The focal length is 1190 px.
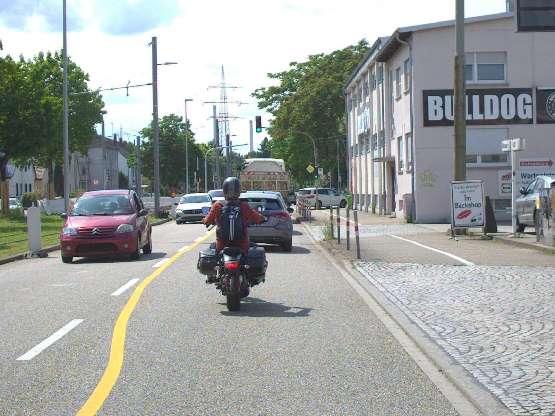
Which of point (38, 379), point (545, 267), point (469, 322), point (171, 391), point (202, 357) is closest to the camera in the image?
point (171, 391)

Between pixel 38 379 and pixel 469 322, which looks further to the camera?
pixel 469 322

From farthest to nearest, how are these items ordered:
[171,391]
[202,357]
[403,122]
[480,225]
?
[403,122]
[480,225]
[202,357]
[171,391]

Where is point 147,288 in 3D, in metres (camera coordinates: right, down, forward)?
(-1.91, 1.18, 17.50)

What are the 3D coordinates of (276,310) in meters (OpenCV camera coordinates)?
(-0.02, 1.26, 14.75)

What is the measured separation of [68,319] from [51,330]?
0.96m

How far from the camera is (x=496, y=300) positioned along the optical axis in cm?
1546

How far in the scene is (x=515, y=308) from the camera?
14.1 metres

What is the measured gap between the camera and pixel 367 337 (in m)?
12.3

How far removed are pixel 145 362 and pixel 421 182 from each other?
3805 cm

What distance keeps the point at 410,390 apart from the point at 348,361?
1.54 metres

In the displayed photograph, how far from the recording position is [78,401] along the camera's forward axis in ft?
28.3

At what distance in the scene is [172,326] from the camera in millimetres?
12971

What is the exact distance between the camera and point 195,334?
40.7 ft

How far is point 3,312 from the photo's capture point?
14.8 metres

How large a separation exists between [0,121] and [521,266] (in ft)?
175

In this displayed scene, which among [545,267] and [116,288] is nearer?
[116,288]

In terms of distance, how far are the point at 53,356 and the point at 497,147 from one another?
37.1m

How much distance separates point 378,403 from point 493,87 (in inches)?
1521

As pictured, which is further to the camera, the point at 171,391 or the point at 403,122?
the point at 403,122

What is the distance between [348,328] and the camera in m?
13.0

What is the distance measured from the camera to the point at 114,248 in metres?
25.0

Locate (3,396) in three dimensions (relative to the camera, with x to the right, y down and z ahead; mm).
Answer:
(-2008, 1373, 8725)
